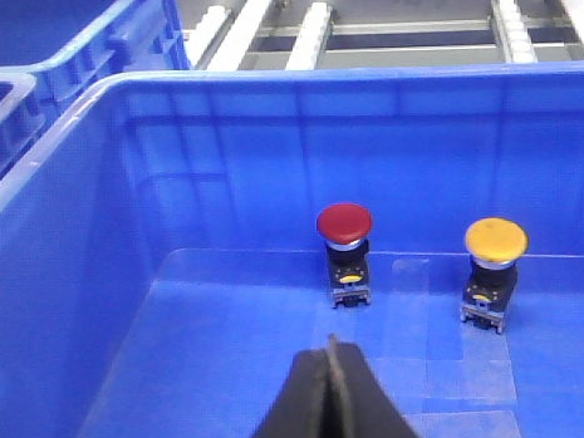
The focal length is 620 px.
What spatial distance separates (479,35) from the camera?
3.311 feet

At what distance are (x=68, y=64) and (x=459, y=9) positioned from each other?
732 millimetres

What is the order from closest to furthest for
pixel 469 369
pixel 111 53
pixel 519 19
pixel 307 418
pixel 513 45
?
pixel 307 418
pixel 469 369
pixel 111 53
pixel 513 45
pixel 519 19

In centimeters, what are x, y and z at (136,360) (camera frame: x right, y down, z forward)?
(-11.1, 10.2, 44.9)

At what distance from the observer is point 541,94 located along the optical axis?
1.321ft

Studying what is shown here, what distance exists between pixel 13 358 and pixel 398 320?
25.5 centimetres

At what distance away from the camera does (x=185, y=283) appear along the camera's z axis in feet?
1.67

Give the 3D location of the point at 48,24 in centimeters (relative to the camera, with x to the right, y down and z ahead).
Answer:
(-29.9, -23.9, 78.1)

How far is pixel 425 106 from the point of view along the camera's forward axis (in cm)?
42.0

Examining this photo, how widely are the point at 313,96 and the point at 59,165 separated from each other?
0.17 m

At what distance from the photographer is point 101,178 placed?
17.06 inches

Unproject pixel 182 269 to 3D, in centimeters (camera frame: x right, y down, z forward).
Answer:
(-9.1, 4.2, 52.2)

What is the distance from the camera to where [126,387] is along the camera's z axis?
431 mm

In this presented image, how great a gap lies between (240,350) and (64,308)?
125 mm

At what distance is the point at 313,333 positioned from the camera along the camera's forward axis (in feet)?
1.49

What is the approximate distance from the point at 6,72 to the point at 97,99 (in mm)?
93

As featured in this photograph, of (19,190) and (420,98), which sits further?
(420,98)

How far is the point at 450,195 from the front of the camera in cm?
46.2

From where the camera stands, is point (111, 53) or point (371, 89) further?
point (111, 53)

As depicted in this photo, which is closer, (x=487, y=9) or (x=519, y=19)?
(x=519, y=19)

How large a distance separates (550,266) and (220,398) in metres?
0.27

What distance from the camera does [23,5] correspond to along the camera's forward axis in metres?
0.77

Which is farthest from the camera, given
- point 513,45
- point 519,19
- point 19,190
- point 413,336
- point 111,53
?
point 519,19
